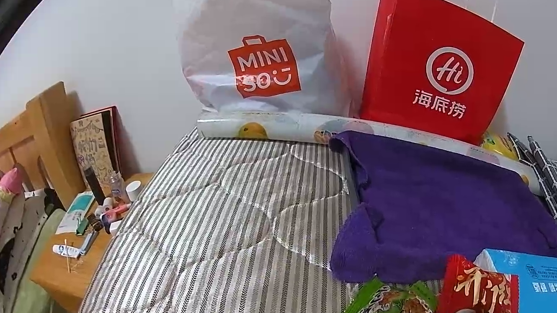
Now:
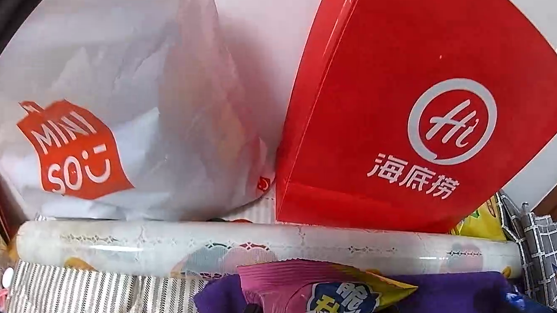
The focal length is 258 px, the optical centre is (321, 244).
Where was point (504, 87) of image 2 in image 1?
[469, 47]
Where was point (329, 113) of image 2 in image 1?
[389, 68]
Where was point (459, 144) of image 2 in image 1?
[456, 81]
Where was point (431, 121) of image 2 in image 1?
[437, 69]
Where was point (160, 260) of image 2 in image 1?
[310, 124]
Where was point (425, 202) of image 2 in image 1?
[449, 121]
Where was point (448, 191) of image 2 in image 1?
[461, 112]
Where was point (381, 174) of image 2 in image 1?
[420, 102]
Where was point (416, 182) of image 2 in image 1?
[440, 107]
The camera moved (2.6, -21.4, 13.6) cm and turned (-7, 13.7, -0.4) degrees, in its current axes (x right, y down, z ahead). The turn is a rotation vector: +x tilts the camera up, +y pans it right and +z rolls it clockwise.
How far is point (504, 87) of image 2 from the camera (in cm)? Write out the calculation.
Same point in image 1: (469, 47)
Lens distortion: too large to triangulate
Estimated depth: about 13.3 cm
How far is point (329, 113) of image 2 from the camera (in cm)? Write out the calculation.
Same point in image 1: (389, 68)
Lens distortion: too large to triangulate
Estimated depth: about 16.1 cm
